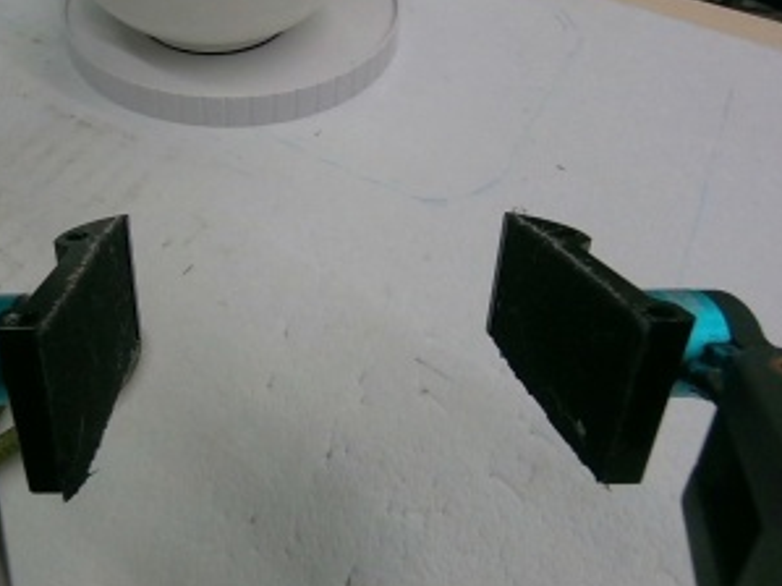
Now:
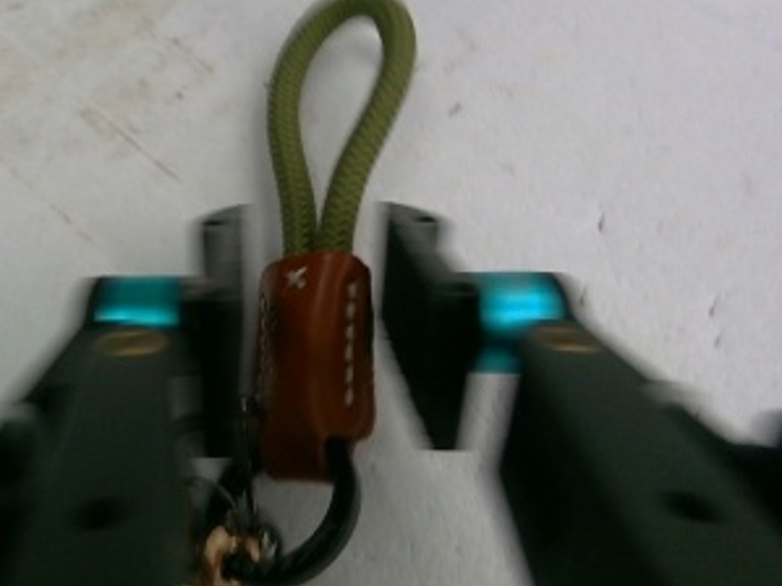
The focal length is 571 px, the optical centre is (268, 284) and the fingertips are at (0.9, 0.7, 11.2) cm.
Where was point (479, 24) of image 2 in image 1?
[209, 210]
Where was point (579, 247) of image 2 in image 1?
[269, 350]
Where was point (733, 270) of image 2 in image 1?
[375, 349]
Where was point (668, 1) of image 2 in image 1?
[340, 177]
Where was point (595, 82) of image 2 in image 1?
[286, 237]
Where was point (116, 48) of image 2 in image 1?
out of view
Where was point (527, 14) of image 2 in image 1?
[242, 198]
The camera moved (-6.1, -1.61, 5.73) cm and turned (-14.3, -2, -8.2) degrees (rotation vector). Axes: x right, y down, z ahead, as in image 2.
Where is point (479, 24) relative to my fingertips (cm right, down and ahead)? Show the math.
Same point in image 1: (209, 210)
Lens distortion: small
Corrected for the turn = (209, 210) rotated by (14.3, 2, 8.2) degrees = (248, 51)
Parallax in x = 248 - 479 = -231 px
Pixels from centre = 248 - 268 = -20 px
Depth = (focal length * move right - pixels from centre * move ahead) / parallax = (571 * (-6.1) - (-20) * 5.73) / (-231) = (-3483.1 - (-114.6)) / (-231) = -3368.5 / (-231) = 14.6 cm
Right of the camera = (x - centre x) * depth / focal length = (479 - 268) * 14.6 / 571 = 5.4 cm
Down from the camera = (y - centre y) * depth / focal length = (24 - 284) * 14.6 / 571 = -6.6 cm
Offset = (right, down, depth) - fingertips = (5.4, -6.6, 14.6) - (0.9, 0.7, 11.2) = (4.5, -7.3, 3.4) cm
Between the fingers? no
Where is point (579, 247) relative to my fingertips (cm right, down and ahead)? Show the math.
Same point in image 1: (269, 350)
Lens distortion: small
Corrected for the turn = (269, 350) rotated by (14.3, 2, 8.2) degrees = (290, 208)
Parallax in x = 290 - 579 = -289 px
Pixels from centre = 290 - 268 = 22 px
Depth = (focal length * move right - pixels from centre * move ahead) / parallax = (571 * (-6.1) - 22 * 5.73) / (-289) = (-3483.1 - 126.06) / (-289) = -3609.16 / (-289) = 12.5 cm
Right of the camera = (x - centre x) * depth / focal length = (579 - 268) * 12.5 / 571 = 6.8 cm
Down from the camera = (y - centre y) * depth / focal length = (247 - 284) * 12.5 / 571 = -0.8 cm
Offset = (right, down, depth) - fingertips = (6.8, -0.8, 12.5) - (0.9, 0.7, 11.2) = (5.9, -1.5, 1.3) cm
Between the fingers? no
